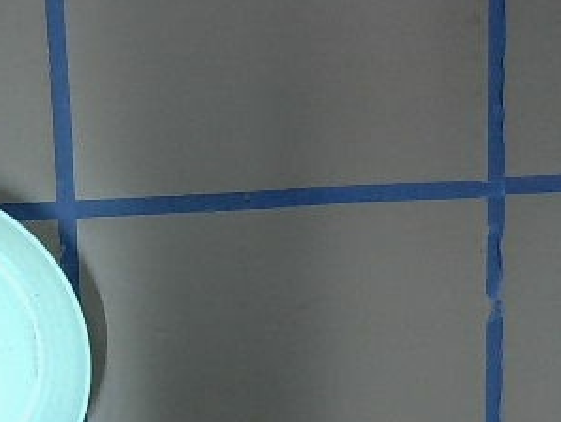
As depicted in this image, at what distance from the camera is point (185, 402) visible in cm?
48.9

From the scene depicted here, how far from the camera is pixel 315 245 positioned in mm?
494

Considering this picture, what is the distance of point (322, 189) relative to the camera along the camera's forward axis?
493 mm

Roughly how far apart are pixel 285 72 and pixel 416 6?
0.257 ft

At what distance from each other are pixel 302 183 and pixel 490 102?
11.1cm

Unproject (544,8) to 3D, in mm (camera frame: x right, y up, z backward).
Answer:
(141, 108, -506)

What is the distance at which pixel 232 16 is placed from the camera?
0.479m

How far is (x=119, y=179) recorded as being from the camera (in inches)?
18.69

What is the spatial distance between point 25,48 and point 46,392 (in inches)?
7.30

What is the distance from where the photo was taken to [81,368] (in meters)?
0.459

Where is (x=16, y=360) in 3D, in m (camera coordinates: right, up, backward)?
(-0.144, -0.082, -0.467)

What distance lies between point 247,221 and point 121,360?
0.343 feet

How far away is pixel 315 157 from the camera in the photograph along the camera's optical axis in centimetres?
49.1

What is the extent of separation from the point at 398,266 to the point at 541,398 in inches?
4.59

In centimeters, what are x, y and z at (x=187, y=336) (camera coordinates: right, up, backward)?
(-5.2, -7.0, -48.7)

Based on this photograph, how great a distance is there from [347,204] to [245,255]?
0.205 feet

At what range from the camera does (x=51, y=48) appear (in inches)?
18.29

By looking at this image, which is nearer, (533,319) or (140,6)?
(140,6)

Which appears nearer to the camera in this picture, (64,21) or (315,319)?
(64,21)

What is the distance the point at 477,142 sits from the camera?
19.90 inches

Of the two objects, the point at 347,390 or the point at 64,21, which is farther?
the point at 347,390
